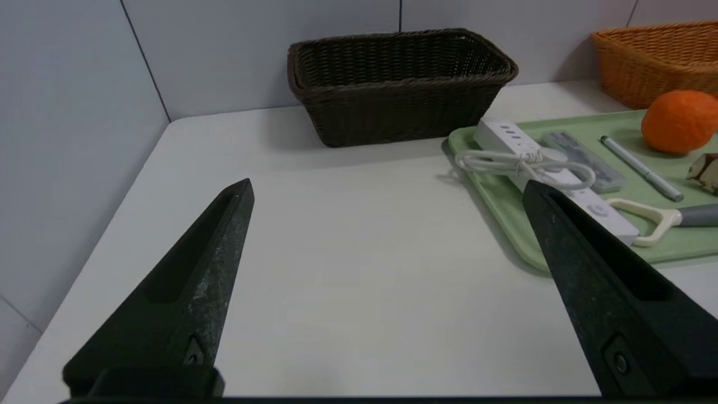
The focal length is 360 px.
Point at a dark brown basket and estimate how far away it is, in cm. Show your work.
Location: (390, 87)
Opposite edges: (295, 95), (514, 77)
Size in the image = √((514 − 295)² + (95 − 77)²) = 220 px
True size ≈ 27.1 cm
Depth = focal length × true size ÷ size in the image = 360 × 27.1 ÷ 220 = 44.3 cm
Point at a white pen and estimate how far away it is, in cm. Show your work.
Location: (657, 181)
Opposite edges: (600, 138), (681, 200)
Size in the image = √((681 − 600)² + (200 − 138)²) = 102 px
True size ≈ 12.6 cm
Depth = focal length × true size ÷ size in the image = 360 × 12.6 ÷ 102 = 44.5 cm
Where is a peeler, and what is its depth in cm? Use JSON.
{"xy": [694, 216], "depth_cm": 35.0}
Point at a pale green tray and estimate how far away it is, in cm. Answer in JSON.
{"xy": [686, 242], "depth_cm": 34.7}
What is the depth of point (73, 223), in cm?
36.8
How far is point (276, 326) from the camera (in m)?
0.304
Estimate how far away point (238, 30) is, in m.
0.548
